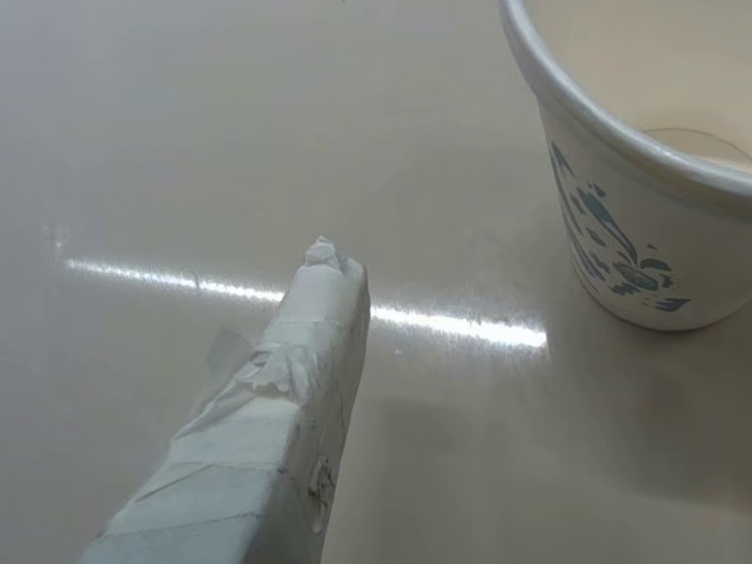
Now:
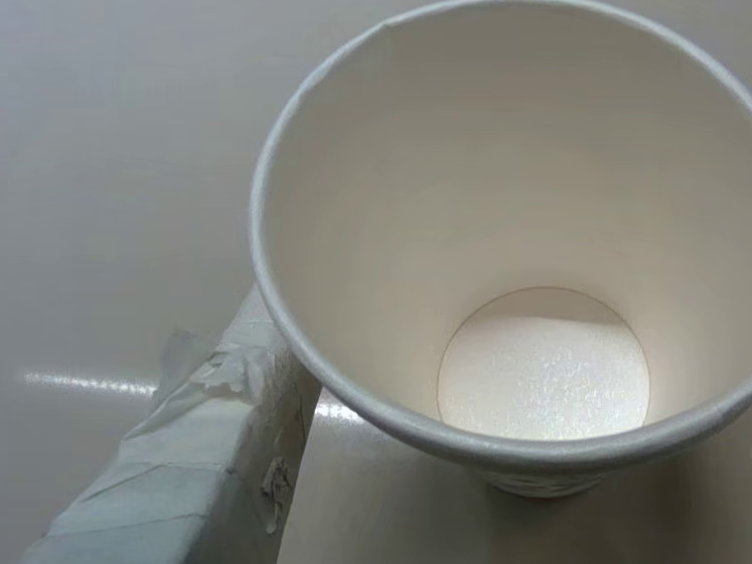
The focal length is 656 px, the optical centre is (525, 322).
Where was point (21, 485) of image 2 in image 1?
[220, 239]
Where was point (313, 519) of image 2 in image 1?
[503, 278]
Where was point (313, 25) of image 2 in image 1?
out of view
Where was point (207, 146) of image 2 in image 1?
out of view
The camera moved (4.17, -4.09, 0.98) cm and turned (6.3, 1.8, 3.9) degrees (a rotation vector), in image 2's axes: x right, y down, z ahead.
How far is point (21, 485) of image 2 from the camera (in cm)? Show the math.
Same point in image 1: (220, 239)
Lens distortion: small
Without the rotation = (220, 239) rotated by (-6.3, -1.8, -3.9) degrees = (194, 333)
Disparity in x = 194 − 21 = 173 px
Pixels from centre = 194 − 525 = -331 px
Depth = (focal length × move right − pixels from centre × move ahead) ÷ disparity = (656 × 4.17 − (-331) × 0.98) ÷ 173 = (2735.52 − (-324.38)) ÷ 173 = 3059.9 ÷ 173 = 17.7 cm
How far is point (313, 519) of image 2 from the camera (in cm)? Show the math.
Same point in image 1: (503, 278)
Lens distortion: small
Without the rotation = (503, 278) rotated by (-6.3, -1.8, -3.9) degrees = (482, 352)
Disparity in x = 482 − 313 = 169 px
Pixels from centre = 482 − 525 = -43 px
Depth = (focal length × move right − pixels from centre × move ahead) ÷ disparity = (656 × 4.17 − (-43) × 0.98) ÷ 169 = (2735.52 − (-42.14)) ÷ 169 = 2777.66 ÷ 169 = 16.4 cm
